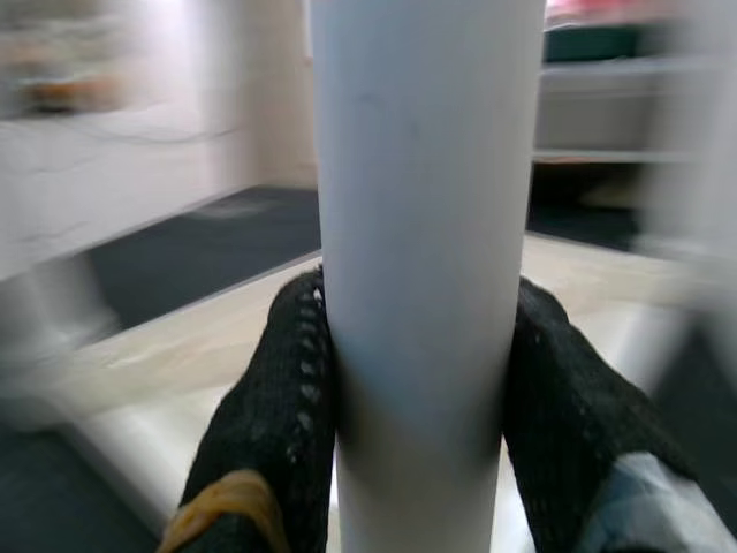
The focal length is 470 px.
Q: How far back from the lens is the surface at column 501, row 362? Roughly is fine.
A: Approximately 7 cm
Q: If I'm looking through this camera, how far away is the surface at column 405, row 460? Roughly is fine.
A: Approximately 7 cm
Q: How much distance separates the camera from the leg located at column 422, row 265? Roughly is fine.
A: Approximately 6 cm
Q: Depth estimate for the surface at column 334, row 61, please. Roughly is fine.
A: Approximately 6 cm
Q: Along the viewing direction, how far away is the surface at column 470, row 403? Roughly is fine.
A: Approximately 7 cm
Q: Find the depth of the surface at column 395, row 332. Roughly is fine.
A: Approximately 7 cm
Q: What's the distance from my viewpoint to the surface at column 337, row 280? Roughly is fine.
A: Approximately 7 cm
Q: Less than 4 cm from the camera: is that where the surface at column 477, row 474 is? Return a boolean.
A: False
